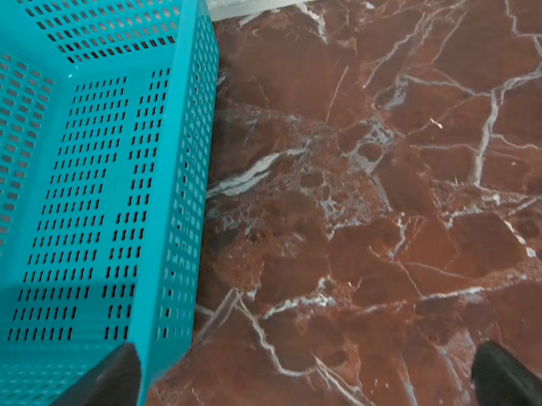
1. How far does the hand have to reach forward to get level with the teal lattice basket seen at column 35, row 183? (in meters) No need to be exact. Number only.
0.25
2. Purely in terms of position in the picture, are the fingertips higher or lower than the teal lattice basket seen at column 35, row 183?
lower
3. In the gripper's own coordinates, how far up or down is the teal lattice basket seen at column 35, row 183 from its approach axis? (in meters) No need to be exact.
0.08 down
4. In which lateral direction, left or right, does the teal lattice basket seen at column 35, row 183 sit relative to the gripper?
left
